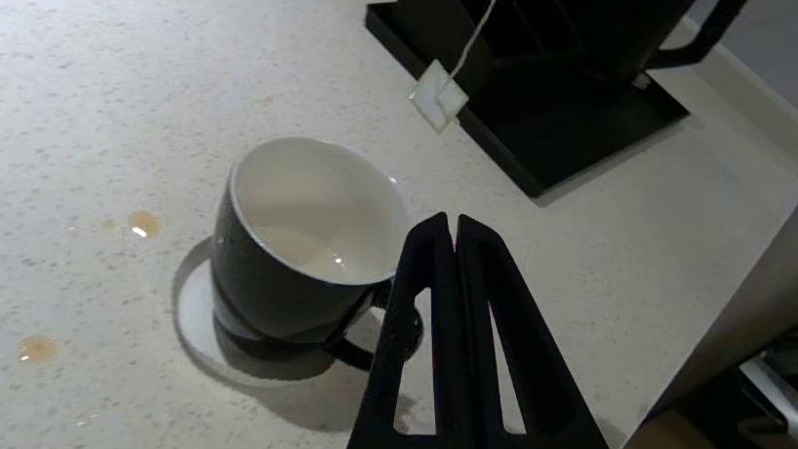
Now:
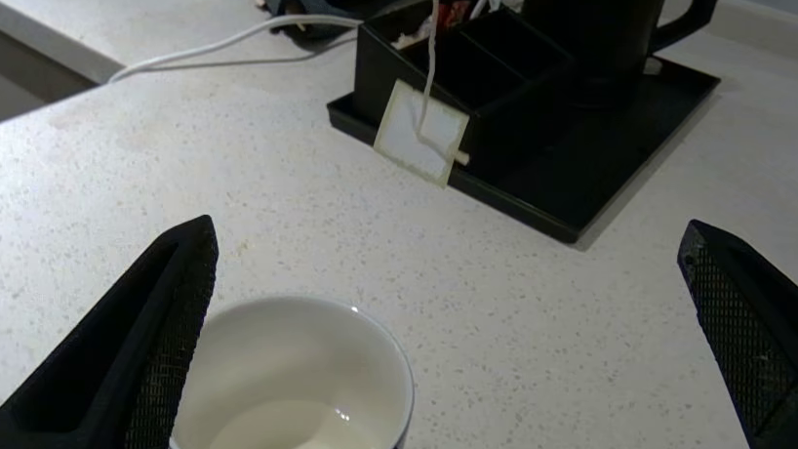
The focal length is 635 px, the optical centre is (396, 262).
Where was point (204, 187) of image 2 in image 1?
[243, 36]
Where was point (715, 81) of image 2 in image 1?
[685, 114]
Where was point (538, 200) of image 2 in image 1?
[519, 154]
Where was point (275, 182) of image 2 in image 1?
[306, 55]
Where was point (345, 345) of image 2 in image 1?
[365, 197]
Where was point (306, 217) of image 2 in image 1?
[326, 95]
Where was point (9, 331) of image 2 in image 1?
[54, 95]
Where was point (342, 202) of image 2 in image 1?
[359, 95]
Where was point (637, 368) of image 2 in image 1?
[553, 307]
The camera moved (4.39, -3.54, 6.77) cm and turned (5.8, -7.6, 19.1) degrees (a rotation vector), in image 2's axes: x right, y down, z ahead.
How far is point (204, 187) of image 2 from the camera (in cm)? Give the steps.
In image 1: (243, 36)
Lens distortion: small
With the camera's turn undone = (243, 36) rotated by (-5.8, 7.6, -19.1) degrees = (280, 155)
Parallax in x = 280 − 204 = 76 px
Pixels from centre = 280 − 396 = -116 px
Depth = (focal length × move right − pixels from centre × move ahead) / parallax = (635 × 4.39 − (-116) × 6.77) / 76 = (2787.65 − (-785.32)) / 76 = 3572.97 / 76 = 47.0 cm
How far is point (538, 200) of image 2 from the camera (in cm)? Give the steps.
In image 1: (519, 154)
Lens distortion: small
With the camera's turn undone = (519, 154) rotated by (-5.8, 7.6, -19.1) degrees = (572, 167)
Parallax in x = 572 − 538 = 34 px
Pixels from centre = 572 − 396 = 176 px
Depth = (focal length × move right − pixels from centre × move ahead) / parallax = (635 × 4.39 − 176 × 6.77) / 34 = (2787.65 − 1191.52) / 34 = 1596.13 / 34 = 46.9 cm
